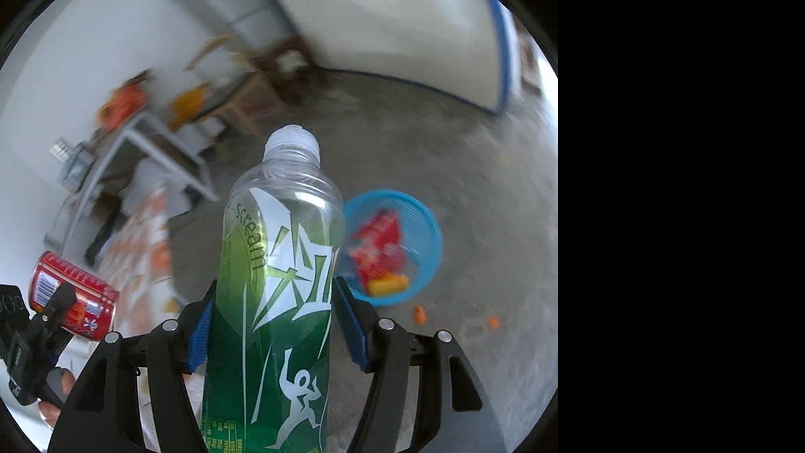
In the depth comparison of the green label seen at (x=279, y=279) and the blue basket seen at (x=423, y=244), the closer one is the green label.
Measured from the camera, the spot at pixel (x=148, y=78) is 139.9 cm away.
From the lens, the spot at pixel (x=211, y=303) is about 9.4 cm away.
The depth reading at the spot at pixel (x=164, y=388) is 4.3 cm.
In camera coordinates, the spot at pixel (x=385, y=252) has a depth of 41.0 cm.
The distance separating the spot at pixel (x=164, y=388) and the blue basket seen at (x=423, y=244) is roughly 45.1 cm.
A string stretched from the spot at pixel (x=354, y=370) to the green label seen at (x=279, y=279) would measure 57.7 cm.
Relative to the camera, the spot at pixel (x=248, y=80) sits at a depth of 95.0 cm.
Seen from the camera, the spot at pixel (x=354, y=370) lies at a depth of 47.2 cm.
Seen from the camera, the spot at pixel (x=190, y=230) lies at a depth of 131.4 cm.
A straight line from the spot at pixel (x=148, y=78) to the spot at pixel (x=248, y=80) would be 133.9 cm long.
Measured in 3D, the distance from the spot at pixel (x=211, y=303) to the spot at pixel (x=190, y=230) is 132.8 cm.
